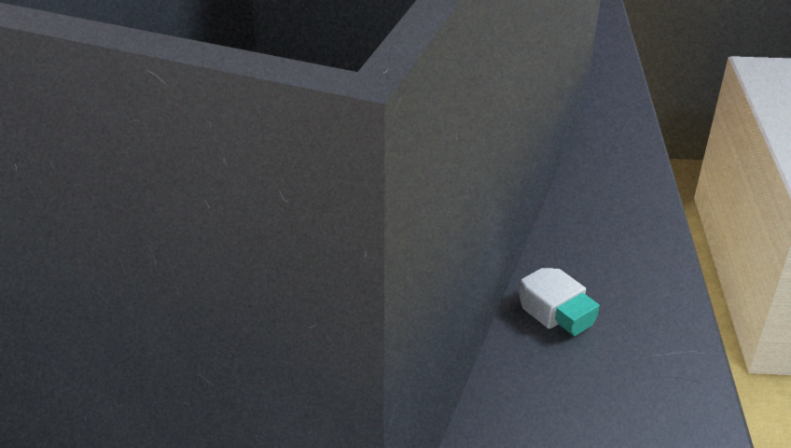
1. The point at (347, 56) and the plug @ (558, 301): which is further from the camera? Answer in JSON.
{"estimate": "point at (347, 56)"}
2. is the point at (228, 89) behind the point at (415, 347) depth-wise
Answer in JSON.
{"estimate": false}
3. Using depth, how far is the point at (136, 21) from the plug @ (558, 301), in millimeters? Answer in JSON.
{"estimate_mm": 227}
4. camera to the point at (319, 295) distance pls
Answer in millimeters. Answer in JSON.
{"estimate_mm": 241}
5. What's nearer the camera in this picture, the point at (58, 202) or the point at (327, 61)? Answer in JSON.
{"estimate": "point at (58, 202)"}
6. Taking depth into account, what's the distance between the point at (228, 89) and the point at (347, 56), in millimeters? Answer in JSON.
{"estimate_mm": 344}
